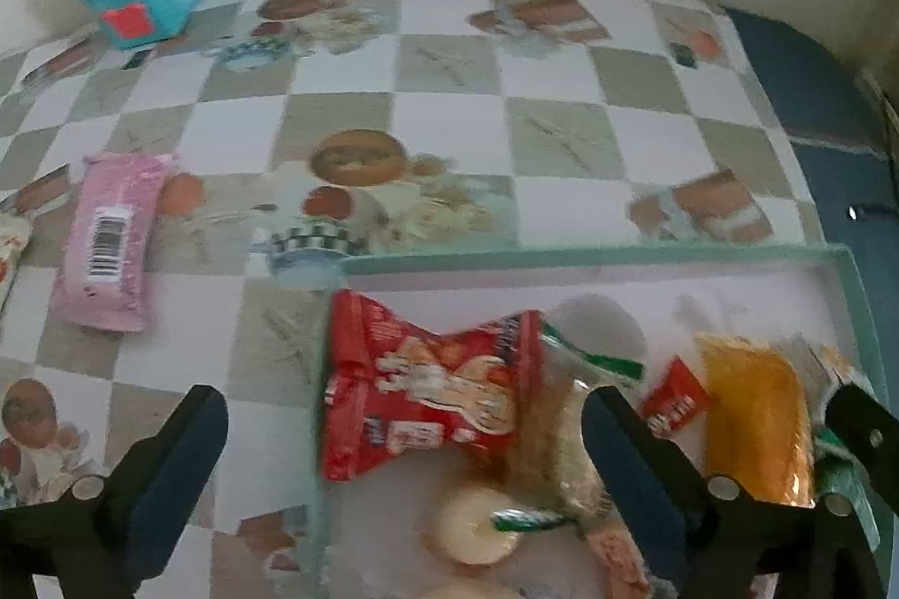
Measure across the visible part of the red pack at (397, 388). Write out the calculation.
Real size ≈ 7.0 cm
Endpoints: (327, 384), (520, 397)
Apparent size = √((520 - 327)² + (397 - 384)²) = 193 px
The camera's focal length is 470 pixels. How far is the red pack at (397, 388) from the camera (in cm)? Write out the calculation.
Depth = focal length · real size / apparent size = 470 · 7.0 / 193 = 17.0 cm
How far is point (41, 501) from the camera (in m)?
0.170
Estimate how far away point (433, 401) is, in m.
0.150
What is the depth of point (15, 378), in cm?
20.0
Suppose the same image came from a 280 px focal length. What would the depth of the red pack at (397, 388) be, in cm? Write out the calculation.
Depth = focal length · real size / apparent size = 280 · 7.0 / 193 = 10.2 cm
